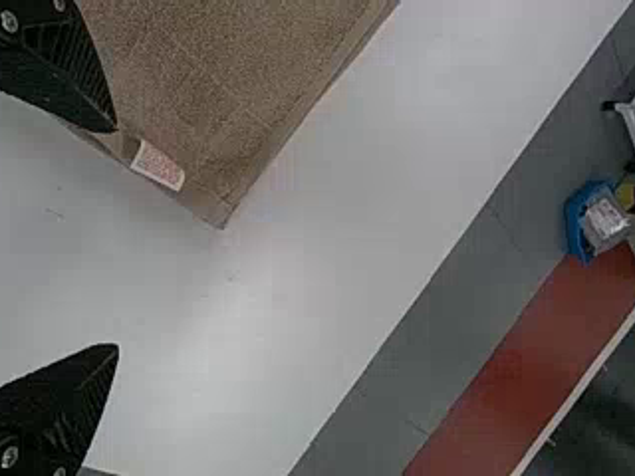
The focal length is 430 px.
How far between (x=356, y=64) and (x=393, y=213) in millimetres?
114

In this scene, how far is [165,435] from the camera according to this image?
0.30 m

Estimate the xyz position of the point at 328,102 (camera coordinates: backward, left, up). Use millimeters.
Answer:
(-283, -7, 89)

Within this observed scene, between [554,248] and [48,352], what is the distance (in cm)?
208.3

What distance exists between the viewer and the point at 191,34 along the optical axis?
0.22 meters

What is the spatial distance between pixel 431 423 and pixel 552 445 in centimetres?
113.6

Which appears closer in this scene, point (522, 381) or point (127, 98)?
point (127, 98)

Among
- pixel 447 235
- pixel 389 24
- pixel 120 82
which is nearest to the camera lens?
pixel 120 82

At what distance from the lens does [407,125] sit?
1.048 ft

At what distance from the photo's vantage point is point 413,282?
0.37 m

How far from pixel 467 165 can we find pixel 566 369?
2438 millimetres

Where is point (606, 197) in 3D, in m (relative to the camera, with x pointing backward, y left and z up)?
(-1.825, -1.169, 0.166)

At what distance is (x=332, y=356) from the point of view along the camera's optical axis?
35.2 centimetres

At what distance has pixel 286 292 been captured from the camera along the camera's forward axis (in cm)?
31.1

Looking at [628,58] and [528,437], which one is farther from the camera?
[528,437]

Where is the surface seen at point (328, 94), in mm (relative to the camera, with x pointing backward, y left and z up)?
(-281, -7, 94)

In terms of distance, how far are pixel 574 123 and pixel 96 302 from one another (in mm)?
1933

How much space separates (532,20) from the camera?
0.35 m

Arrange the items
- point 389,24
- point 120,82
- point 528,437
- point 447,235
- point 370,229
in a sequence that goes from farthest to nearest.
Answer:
point 528,437 > point 447,235 > point 370,229 > point 389,24 > point 120,82

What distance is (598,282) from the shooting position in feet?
7.32

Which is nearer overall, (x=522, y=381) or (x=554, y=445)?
(x=522, y=381)

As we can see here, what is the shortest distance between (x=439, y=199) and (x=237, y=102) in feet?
0.62

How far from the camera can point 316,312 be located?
33.0 centimetres
